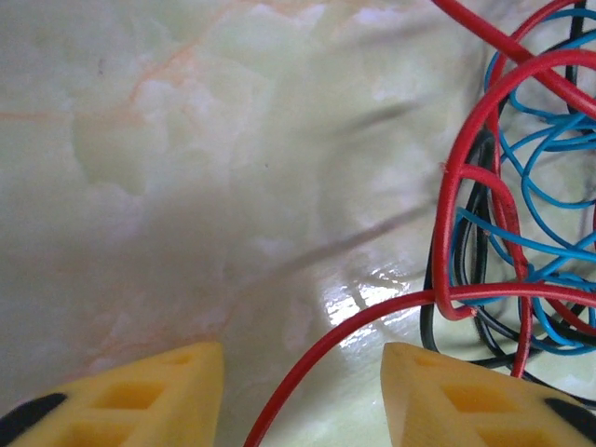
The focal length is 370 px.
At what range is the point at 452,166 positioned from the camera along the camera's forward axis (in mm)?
73

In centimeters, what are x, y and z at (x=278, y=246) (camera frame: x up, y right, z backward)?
(-0.6, -0.5, -9.9)

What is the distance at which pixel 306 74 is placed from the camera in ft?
0.328

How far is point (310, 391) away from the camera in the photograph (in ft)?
0.341

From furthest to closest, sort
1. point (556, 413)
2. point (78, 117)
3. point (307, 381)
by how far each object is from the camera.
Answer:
point (307, 381)
point (78, 117)
point (556, 413)

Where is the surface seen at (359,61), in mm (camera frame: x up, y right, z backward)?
(47, 18, -105)

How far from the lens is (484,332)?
0.124m

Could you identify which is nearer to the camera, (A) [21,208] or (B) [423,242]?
(A) [21,208]

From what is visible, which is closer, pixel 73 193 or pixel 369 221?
pixel 73 193

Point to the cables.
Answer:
(514, 232)

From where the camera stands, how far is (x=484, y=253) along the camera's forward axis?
122 mm

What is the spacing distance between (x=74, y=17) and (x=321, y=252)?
0.267 feet

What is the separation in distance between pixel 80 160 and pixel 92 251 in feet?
0.068

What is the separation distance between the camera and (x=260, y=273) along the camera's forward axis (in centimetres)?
9.7

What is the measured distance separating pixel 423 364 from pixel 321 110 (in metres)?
0.069

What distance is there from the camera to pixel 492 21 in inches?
4.81

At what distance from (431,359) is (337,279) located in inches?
1.37

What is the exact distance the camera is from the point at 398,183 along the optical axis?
0.111 metres
